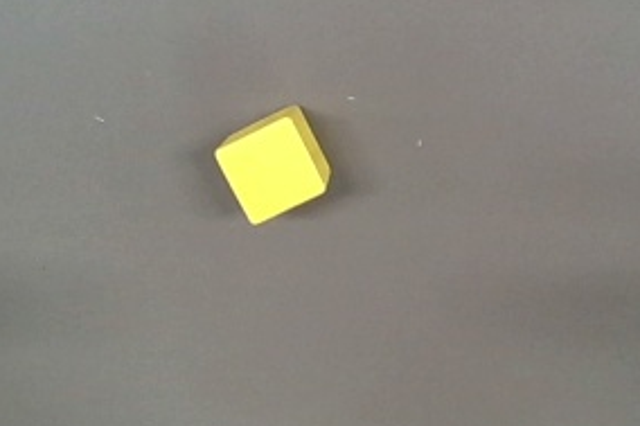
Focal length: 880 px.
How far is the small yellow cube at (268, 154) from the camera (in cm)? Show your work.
True span ≈ 5.4 cm
Edges: (253, 123), (295, 207)
Span in pixels = √((295 − 253)² + (207 − 123)²) = 94 px
Depth = focal length × true span ÷ span in pixels = 880 × 5.4 ÷ 94 = 50.6 cm
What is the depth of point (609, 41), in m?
0.531
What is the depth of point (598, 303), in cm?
56.8
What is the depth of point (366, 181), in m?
0.551
